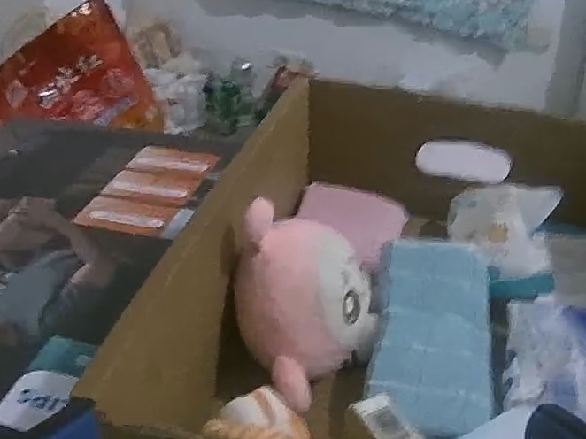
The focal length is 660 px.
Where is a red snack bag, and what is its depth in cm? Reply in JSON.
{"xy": [67, 70], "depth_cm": 141.1}
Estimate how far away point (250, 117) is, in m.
1.90
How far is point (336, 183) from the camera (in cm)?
57.3
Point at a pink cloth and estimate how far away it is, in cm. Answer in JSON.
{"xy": [350, 211], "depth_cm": 51.8}
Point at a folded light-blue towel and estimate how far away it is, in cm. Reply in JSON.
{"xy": [435, 335], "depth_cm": 39.3}
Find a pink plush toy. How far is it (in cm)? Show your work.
Pixel: (306, 309)
Endpoints: (245, 216), (343, 364)
Size in pixels = √((343 - 245)² + (364 - 216)²) = 178 px
Physical size ≈ 10.3 cm
Depth = focal length × physical size / size in pixels = 660 × 10.3 / 178 = 38.2 cm
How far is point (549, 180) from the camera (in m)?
0.53
